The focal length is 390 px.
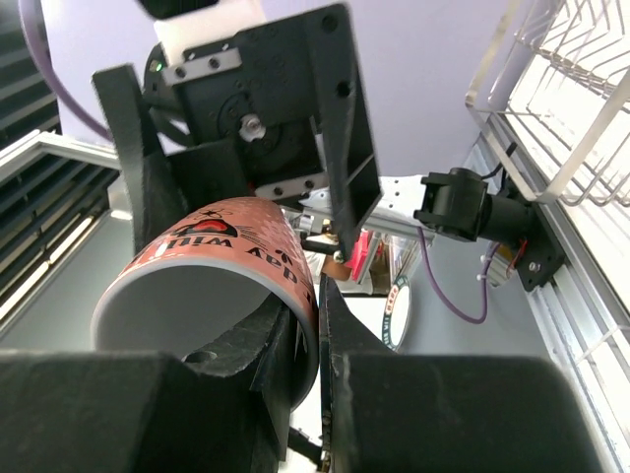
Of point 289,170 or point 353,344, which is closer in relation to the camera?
point 353,344

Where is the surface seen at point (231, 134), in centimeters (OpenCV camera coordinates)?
(-5.2, -5.8, 22.3)

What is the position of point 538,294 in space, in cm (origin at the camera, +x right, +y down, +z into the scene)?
(26.6, 7.3, 47.0)

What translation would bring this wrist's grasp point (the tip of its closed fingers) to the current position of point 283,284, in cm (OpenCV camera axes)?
(-0.6, -0.4, -3.9)

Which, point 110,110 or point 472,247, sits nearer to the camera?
point 110,110

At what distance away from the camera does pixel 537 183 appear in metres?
0.533

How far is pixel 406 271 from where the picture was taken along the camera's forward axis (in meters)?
1.013

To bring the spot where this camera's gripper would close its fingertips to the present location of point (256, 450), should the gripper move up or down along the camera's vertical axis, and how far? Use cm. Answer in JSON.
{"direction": "down", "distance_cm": 1.8}

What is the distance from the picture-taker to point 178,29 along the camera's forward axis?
0.641 feet

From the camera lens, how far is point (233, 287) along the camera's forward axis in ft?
0.508

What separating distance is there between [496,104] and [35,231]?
3.918 m

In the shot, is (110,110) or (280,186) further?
(280,186)

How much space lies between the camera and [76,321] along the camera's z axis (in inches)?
136.25

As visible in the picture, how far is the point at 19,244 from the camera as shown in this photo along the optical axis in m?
3.259

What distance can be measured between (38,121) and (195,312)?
3820 millimetres

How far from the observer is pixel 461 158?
31.45 inches

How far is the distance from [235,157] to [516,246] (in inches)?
17.44

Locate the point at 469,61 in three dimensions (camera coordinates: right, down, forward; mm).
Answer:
(259, -306, 677)

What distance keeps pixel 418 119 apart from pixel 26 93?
3.371 m

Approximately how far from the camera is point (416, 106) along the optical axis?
0.739 meters

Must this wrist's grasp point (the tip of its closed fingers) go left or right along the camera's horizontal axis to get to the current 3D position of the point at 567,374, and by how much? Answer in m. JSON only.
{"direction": "right", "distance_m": 0.259}

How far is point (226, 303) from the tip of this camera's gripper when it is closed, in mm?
35

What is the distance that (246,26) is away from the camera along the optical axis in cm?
19.9

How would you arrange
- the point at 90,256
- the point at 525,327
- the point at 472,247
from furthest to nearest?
the point at 90,256, the point at 472,247, the point at 525,327

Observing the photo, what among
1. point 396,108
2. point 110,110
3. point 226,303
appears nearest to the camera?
point 226,303

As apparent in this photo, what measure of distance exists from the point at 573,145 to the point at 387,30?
364 mm

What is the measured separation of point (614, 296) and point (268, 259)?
15.30 inches
